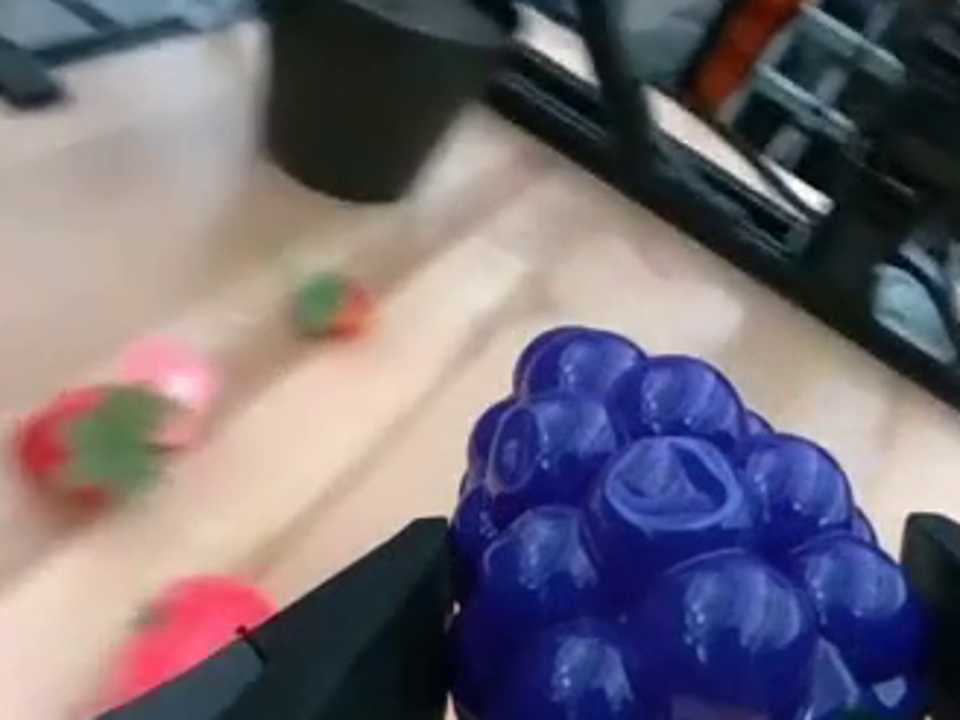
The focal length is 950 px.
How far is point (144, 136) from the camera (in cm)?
41.1
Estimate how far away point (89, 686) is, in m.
0.240
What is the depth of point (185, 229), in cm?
38.0
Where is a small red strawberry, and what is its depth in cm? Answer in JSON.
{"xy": [92, 458], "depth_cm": 26.1}
